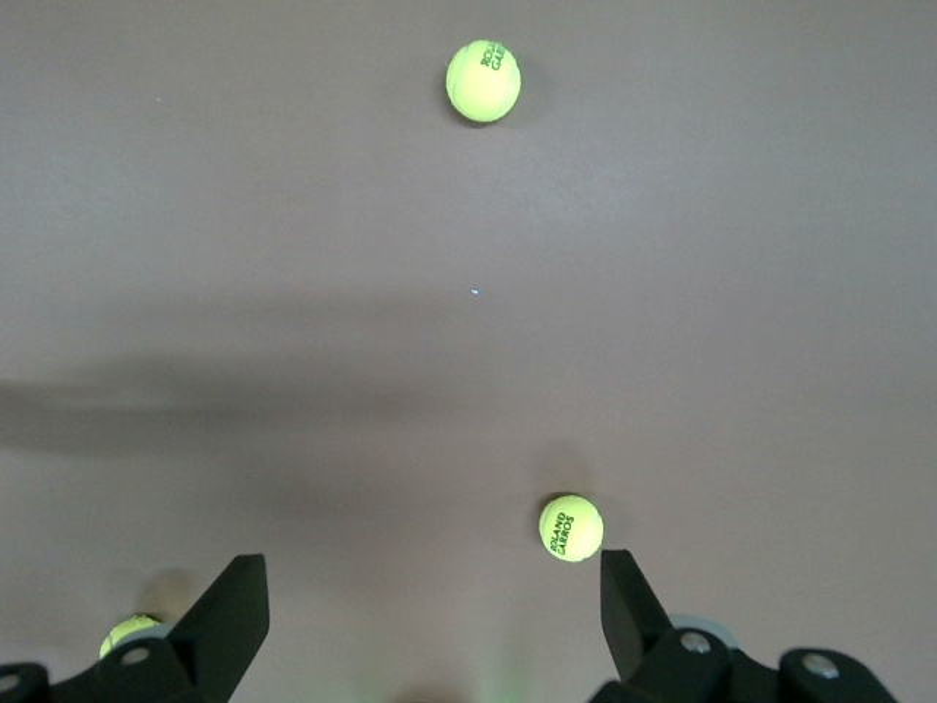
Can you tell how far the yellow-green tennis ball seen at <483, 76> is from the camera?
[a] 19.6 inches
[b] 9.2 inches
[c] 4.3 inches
a
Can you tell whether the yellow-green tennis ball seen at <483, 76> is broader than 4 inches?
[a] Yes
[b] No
b
